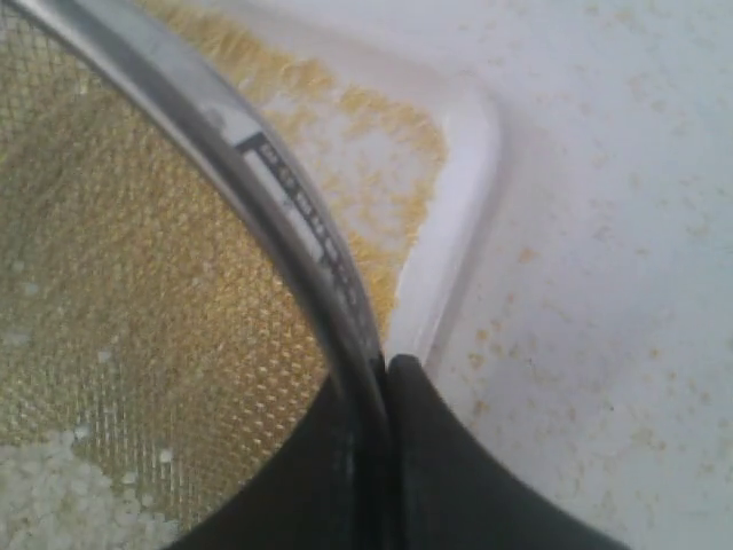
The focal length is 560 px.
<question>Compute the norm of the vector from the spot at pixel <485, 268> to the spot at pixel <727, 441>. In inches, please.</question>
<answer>4.3 in</answer>
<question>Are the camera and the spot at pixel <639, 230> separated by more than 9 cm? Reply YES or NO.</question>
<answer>YES</answer>
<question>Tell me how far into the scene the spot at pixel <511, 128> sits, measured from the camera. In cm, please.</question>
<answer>19.2 cm</answer>
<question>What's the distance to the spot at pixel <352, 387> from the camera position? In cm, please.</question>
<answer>8.6 cm</answer>
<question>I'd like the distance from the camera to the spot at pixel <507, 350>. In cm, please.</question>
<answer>20.5 cm</answer>
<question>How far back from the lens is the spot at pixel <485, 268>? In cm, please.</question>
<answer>20.1 cm</answer>
